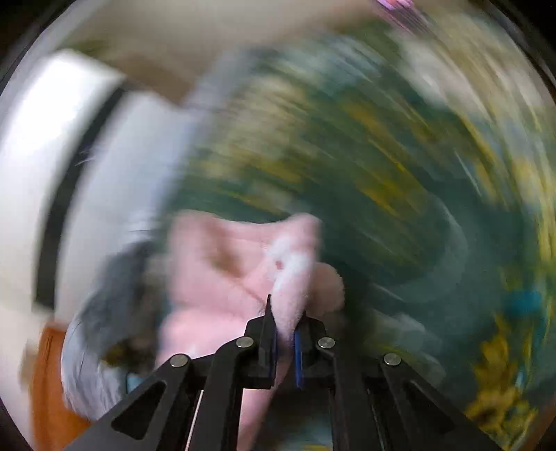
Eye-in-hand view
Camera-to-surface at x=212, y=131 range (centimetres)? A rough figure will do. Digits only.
59
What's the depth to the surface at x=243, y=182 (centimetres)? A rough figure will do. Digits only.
34
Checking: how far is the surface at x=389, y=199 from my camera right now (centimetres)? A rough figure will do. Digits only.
16
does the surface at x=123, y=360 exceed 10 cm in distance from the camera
yes
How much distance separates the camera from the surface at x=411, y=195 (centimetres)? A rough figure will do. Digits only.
14
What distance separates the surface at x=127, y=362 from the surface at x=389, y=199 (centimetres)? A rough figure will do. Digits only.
55
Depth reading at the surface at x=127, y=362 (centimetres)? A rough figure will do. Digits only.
32
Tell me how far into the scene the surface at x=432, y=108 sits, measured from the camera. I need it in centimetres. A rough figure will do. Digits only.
14
